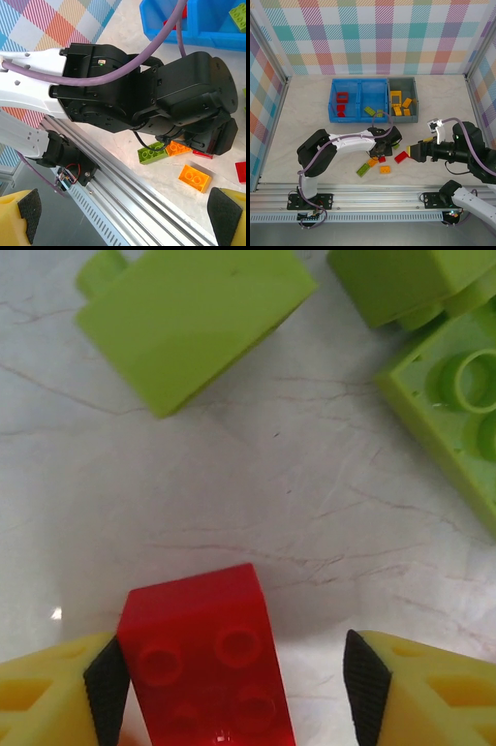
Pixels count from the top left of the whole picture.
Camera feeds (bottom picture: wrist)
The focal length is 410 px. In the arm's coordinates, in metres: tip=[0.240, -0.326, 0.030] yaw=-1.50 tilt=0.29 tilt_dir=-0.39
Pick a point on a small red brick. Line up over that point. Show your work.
Small red brick: pixel (208, 658)
Spot straight below the gripper: (235, 653)
Offset right in the picture ≈ -0.007 m
Offset up in the picture ≈ 0.003 m
Picture right, in the arm's axes = (cos(yaw), sin(yaw)) = (cos(-1.50), sin(-1.50)) = (0.071, -0.997)
Picture up, in the arm's axes = (-sin(yaw), cos(yaw)) = (0.997, 0.071)
Move = offset right · picture right + offset up · picture up = -0.007 · (0.071, -0.997) + 0.003 · (0.997, 0.071) = (0.002, 0.007) m
New position = tip + move = (0.240, -0.326) + (0.002, 0.007) = (0.242, -0.319) m
Distance to move = √(0.002² + 0.007²) = 0.007 m
Lined up before the move (within 0.02 m)? 0.007 < 0.02, so yes
